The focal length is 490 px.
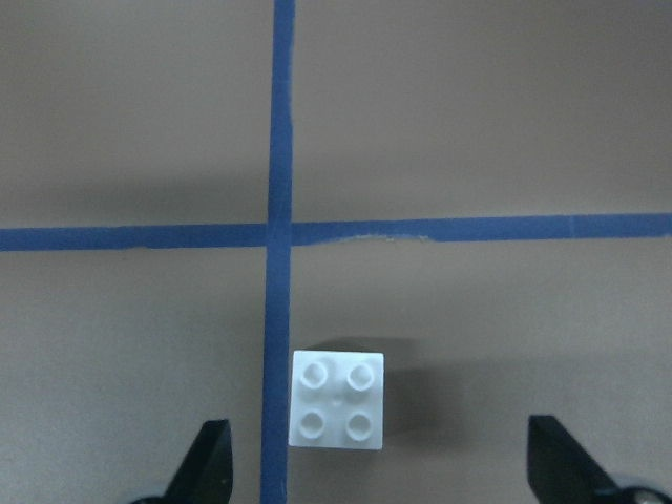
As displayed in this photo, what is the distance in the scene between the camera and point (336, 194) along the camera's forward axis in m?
0.200

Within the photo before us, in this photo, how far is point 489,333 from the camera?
0.609 feet

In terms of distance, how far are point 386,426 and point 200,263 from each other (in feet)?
0.319

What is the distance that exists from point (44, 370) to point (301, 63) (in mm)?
165

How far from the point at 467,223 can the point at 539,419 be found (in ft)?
0.269

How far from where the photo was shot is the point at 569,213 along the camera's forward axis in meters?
0.194

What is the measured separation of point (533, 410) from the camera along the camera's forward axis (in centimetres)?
17.9

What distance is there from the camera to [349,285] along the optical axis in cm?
19.2

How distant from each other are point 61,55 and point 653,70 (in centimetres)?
26.0

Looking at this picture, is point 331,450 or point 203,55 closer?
point 331,450

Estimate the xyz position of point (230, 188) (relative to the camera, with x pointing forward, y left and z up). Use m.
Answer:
(0.203, 0.045, 0.027)

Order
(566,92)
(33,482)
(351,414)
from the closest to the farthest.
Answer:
(351,414) < (33,482) < (566,92)

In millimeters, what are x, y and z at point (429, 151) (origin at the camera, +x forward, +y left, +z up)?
(202, -38, 42)

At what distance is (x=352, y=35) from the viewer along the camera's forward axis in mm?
216

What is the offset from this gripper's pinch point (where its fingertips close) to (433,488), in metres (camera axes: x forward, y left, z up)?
(0.015, -0.022, -0.027)

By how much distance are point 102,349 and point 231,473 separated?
8.2 cm

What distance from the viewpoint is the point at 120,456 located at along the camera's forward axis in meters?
0.184

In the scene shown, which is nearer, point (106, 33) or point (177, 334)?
point (177, 334)

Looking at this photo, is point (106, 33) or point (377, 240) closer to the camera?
point (377, 240)

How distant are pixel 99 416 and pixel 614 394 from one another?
0.638 feet

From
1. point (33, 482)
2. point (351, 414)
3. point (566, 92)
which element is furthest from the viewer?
point (566, 92)

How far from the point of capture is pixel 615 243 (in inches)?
7.48

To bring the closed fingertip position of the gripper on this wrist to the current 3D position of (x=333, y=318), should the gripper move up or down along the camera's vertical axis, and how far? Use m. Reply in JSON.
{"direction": "up", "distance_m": 0.032}

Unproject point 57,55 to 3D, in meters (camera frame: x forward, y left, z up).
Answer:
(0.222, 0.129, 0.091)

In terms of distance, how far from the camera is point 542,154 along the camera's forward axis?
199 millimetres

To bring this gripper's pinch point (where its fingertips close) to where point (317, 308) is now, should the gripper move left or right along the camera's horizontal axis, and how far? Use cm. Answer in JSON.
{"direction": "left", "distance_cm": 2.1}

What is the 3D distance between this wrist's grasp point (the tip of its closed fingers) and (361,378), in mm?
17
